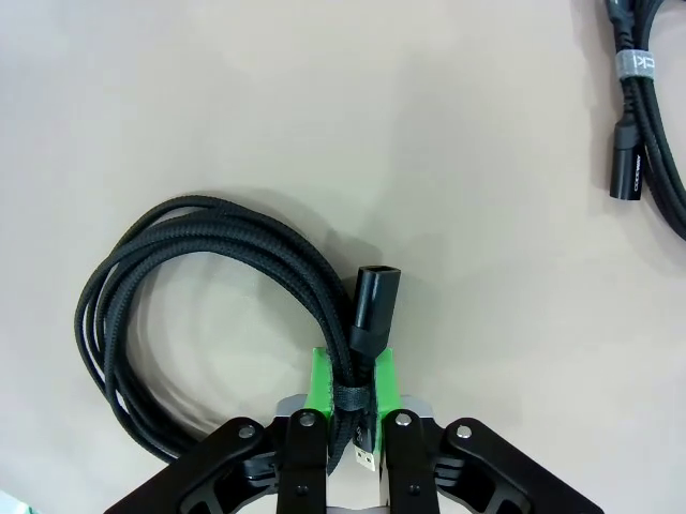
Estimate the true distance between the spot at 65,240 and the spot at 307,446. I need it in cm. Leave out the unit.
15.3
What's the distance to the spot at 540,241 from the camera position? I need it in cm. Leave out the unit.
14.1
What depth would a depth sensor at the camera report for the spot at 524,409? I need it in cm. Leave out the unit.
16.7
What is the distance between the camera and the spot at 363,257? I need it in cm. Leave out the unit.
14.8
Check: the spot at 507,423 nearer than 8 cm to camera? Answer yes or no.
no
